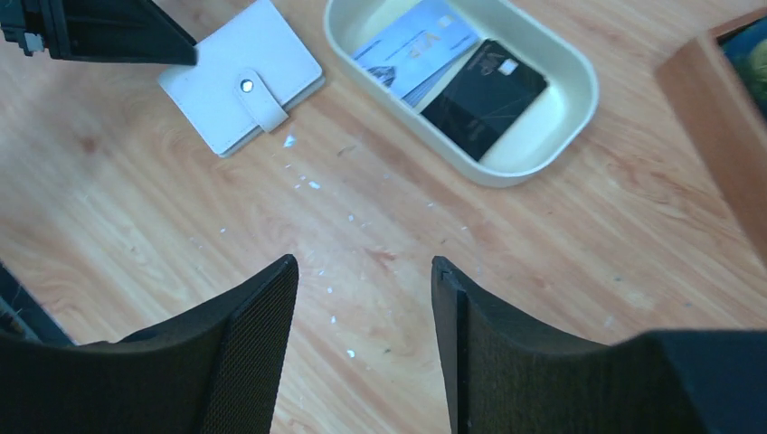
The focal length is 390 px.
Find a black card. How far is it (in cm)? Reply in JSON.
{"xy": [497, 86], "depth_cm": 28.3}
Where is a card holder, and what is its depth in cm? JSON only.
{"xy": [254, 76], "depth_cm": 28.6}
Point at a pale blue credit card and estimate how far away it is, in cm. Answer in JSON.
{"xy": [411, 51], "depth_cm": 29.3}
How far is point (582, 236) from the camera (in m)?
0.271
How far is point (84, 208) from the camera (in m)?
0.313
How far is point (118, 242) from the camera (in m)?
0.305
